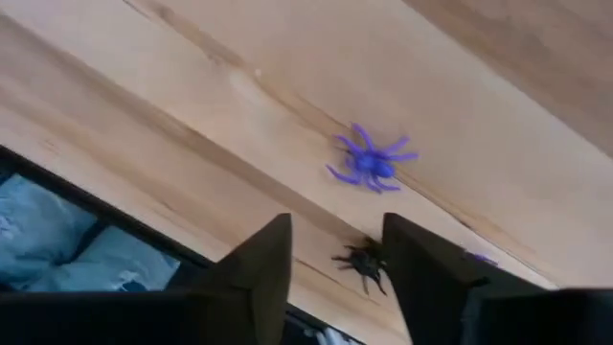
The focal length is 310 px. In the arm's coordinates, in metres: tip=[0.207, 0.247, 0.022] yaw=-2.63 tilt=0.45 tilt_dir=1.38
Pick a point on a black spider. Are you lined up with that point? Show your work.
Black spider: pixel (362, 263)
Going straight down, the gripper lands at: (358, 176)
Gap right in the image ≈ 0.008 m
Gap up in the image ≈ -0.057 m
Image right, in the arm's axes = (cos(yaw), sin(yaw)) = (cos(-2.63), sin(-2.63)) = (-0.872, -0.490)
Image up, in the arm's axes = (-sin(yaw), cos(yaw)) = (0.490, -0.872)
Move = gap right × image right + gap up × image up = 0.008 × (-0.872, -0.490) + (-0.057) × (0.490, -0.872) = (-0.035, 0.046) m
New position = tip + move = (0.207, 0.247) + (-0.035, 0.046) = (0.172, 0.293) m
Length of the move = √((-0.035)² + 0.046²) = 0.058 m
Lined up (within 0.02 m)? 0.058 ≥ 0.02, so no
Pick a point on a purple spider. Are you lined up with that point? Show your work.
Purple spider: pixel (372, 164)
Going straight down, the gripper lands at: (358, 176)
Gap right in the image ≈ 0.005 m
Gap up in the image ≈ 0.006 m
Image right, in the arm's axes = (cos(yaw), sin(yaw)) = (cos(-2.63), sin(-2.63)) = (-0.872, -0.490)
Image up, in the arm's axes = (-sin(yaw), cos(yaw)) = (0.490, -0.872)
Move = gap right × image right + gap up × image up = 0.005 × (-0.872, -0.490) + 0.006 × (0.490, -0.872) = (-0.001, -0.008) m
New position = tip + move = (0.207, 0.247) + (-0.001, -0.008) = (0.206, 0.239) m
Length of the move = √((-0.001)² + (-0.008)²) = 0.008 m
Lined up (within 0.02 m)? 0.008 < 0.02, so yes
